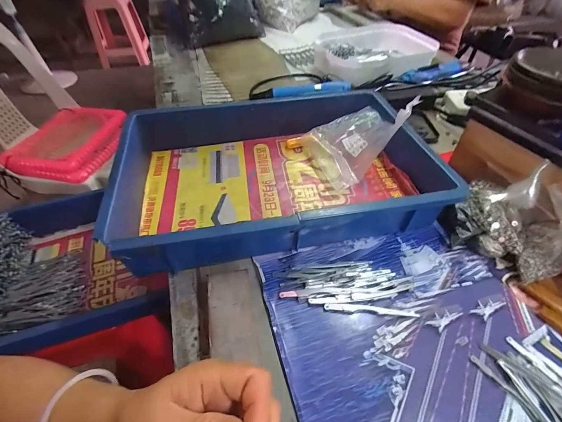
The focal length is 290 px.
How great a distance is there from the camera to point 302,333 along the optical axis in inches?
12.37

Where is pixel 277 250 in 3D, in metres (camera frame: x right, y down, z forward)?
(-0.005, 0.051, 0.381)

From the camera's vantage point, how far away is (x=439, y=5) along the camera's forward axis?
1013mm

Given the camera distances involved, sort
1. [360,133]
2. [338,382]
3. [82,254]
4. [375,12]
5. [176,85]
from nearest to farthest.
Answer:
1. [338,382]
2. [360,133]
3. [82,254]
4. [176,85]
5. [375,12]

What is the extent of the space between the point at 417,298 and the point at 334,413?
0.158m

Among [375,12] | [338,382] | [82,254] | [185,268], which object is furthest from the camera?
[375,12]

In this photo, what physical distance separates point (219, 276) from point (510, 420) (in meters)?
0.302

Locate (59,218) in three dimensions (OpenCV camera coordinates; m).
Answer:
(-0.461, 0.016, 0.611)

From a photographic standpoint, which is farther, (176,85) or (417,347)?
(176,85)

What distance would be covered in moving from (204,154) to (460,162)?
0.436 metres

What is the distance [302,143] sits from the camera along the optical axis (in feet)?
1.756

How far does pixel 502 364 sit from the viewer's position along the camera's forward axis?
291mm

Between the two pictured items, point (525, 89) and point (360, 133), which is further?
point (360, 133)

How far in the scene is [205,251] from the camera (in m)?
0.323

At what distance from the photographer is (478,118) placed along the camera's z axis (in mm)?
424

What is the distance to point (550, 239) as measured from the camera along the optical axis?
1.132 feet

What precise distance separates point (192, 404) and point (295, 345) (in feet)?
0.450

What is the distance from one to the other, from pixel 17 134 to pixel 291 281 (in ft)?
3.908

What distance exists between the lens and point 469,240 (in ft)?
1.295

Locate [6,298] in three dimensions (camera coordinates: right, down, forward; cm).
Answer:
(-45.7, 14.7, 49.1)

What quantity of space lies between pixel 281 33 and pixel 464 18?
2.108ft

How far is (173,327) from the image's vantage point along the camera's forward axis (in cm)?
31.7

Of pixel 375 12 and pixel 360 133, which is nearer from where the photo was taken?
pixel 360 133
